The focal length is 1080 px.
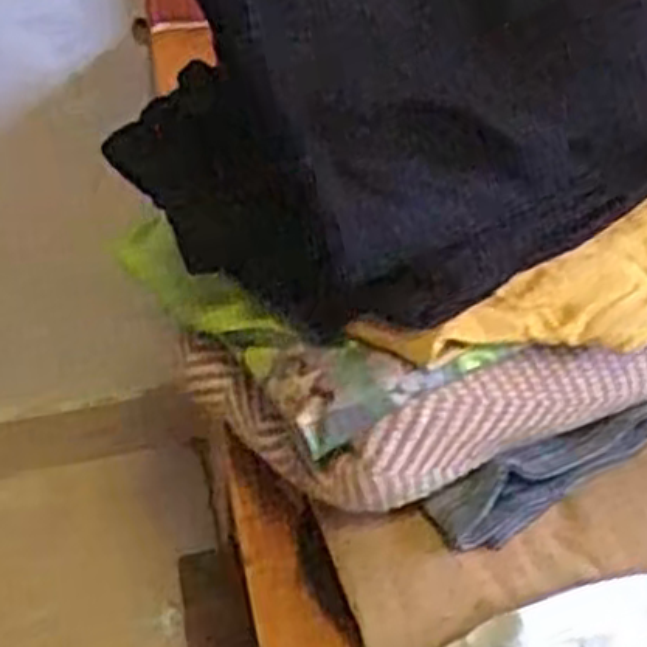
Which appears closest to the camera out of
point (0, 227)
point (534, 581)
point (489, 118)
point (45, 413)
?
point (489, 118)

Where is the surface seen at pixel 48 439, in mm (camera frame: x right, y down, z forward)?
(-350, 147, 1428)

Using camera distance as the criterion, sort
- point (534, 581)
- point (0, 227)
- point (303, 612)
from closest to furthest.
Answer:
point (534, 581)
point (303, 612)
point (0, 227)

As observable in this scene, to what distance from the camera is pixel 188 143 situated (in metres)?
0.622

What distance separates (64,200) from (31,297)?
153mm

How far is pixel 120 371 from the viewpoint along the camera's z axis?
4.483 ft

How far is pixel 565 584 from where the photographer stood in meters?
0.588

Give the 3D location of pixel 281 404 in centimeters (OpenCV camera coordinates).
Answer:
(-2.0, 4.0, 54.8)

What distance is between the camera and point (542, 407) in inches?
22.51

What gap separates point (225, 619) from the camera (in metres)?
1.256

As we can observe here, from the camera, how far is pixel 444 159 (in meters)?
0.499

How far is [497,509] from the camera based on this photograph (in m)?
0.592

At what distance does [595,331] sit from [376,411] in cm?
11.9

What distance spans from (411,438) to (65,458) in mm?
1007

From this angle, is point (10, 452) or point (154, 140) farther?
point (10, 452)

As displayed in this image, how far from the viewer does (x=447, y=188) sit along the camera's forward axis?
50.3 centimetres

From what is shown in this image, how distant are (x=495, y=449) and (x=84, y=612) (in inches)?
49.25

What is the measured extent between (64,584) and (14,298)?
0.550m

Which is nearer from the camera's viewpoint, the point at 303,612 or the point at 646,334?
the point at 646,334

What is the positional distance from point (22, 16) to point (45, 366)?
1.560ft

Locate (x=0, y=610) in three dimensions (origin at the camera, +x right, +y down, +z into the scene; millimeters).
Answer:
(-464, 413, 1634)

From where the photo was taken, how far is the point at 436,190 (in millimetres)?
503

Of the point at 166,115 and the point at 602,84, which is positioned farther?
the point at 166,115
